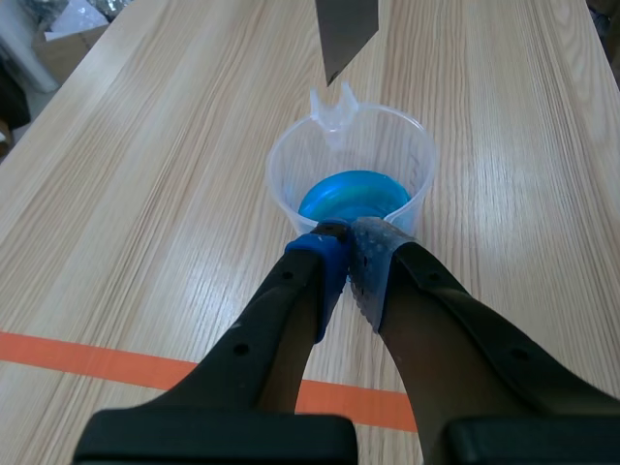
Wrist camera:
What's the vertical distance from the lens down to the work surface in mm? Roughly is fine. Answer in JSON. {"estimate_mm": 238}
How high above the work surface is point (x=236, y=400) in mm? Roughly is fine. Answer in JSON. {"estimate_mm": 178}
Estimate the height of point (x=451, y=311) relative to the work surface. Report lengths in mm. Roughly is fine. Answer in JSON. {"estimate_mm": 163}
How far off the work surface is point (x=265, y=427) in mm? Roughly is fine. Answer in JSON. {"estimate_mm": 190}
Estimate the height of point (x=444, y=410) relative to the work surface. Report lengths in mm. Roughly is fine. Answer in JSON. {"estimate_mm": 147}
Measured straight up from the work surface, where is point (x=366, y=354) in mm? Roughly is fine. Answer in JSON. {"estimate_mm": 0}
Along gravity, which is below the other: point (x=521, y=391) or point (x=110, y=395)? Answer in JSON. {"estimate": "point (x=110, y=395)"}
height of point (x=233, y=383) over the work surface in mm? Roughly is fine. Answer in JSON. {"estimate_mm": 177}
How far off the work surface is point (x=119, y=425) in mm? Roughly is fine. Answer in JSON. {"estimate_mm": 193}
